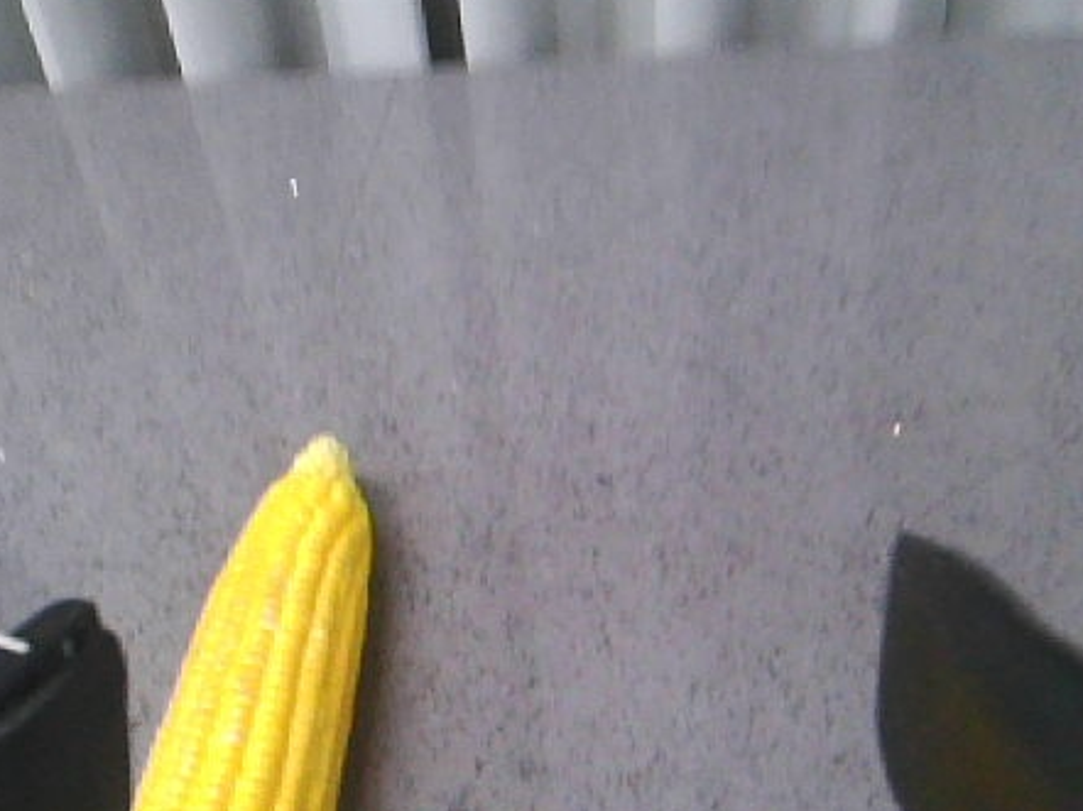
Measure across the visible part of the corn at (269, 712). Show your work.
Physical span ≈ 4.6 cm
Edges: (178, 685), (347, 736)
Span in the image = √((347 - 178)² + (736 - 685)²) = 177 px
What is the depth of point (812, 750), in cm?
33.5
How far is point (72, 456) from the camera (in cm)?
46.3
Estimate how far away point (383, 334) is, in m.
0.507
